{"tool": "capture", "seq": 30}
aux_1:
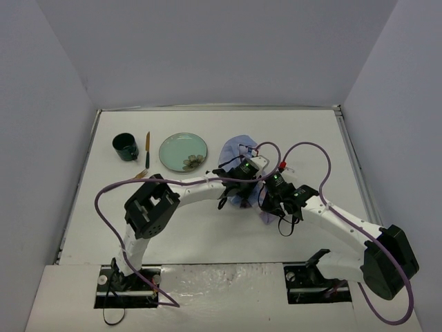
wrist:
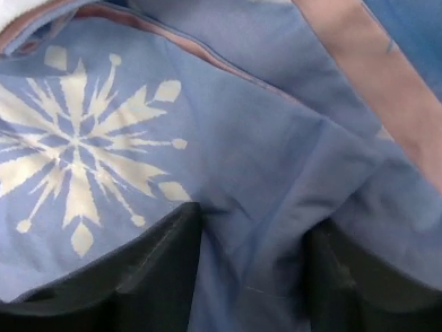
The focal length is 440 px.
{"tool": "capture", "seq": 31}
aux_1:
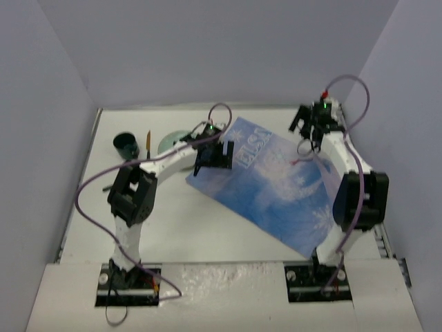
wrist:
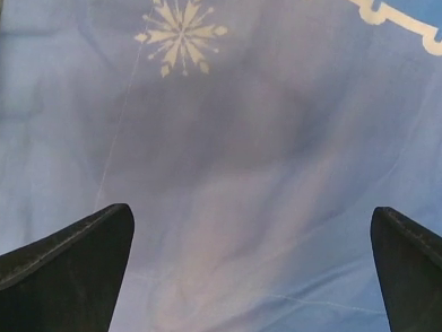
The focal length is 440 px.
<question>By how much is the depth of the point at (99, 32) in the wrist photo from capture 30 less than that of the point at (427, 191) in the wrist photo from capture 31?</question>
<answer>2.8 in.</answer>
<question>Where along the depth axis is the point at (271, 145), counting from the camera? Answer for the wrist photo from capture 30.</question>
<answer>Approximately 5.1 in.</answer>
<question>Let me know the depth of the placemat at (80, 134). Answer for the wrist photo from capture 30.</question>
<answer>Approximately 5.7 in.</answer>
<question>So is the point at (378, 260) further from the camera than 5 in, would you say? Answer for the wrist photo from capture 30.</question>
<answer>No.</answer>
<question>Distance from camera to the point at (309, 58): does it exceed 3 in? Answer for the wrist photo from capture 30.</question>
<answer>Yes.</answer>
